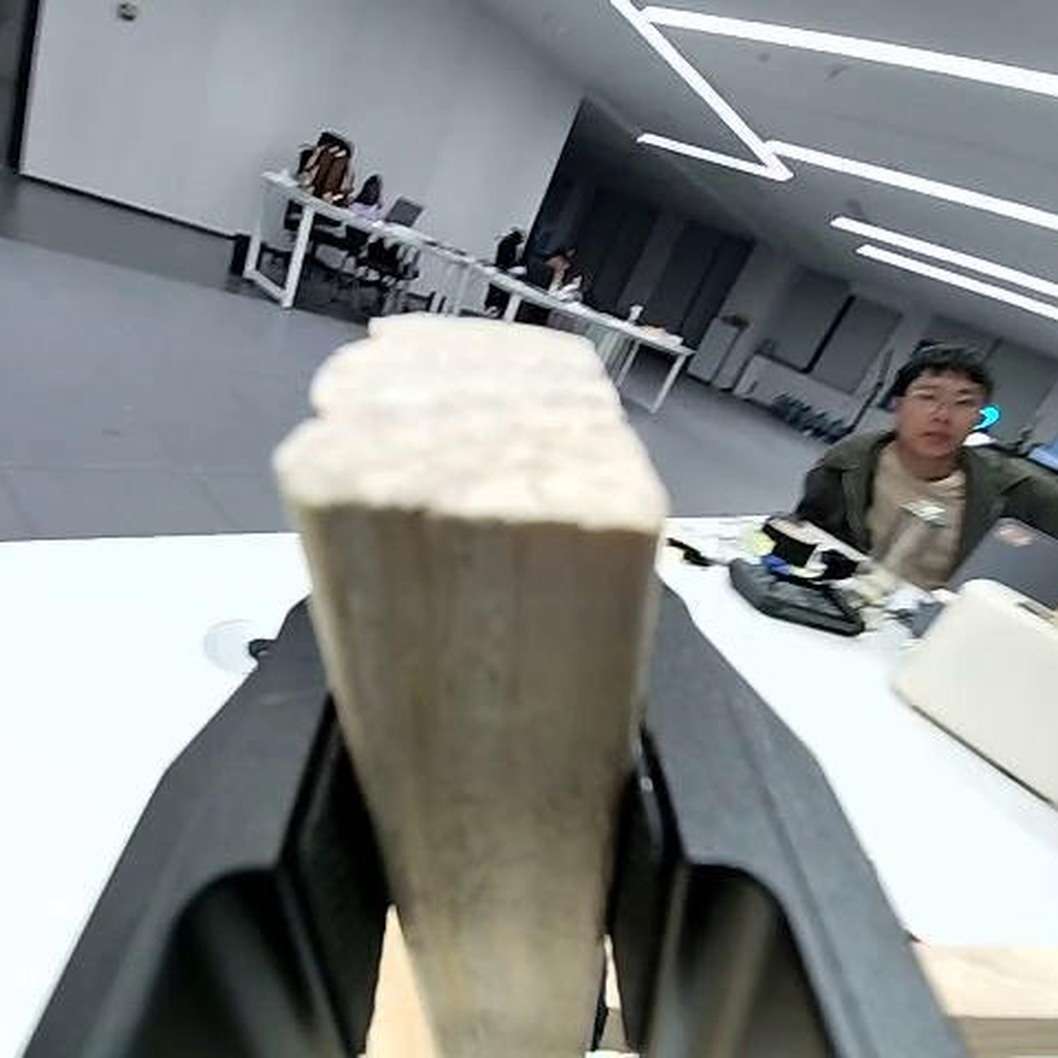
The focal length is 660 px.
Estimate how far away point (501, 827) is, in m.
0.062
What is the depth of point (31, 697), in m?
0.348
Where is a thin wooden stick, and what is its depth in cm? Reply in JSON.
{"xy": [481, 534], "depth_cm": 5.0}
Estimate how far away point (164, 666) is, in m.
0.401
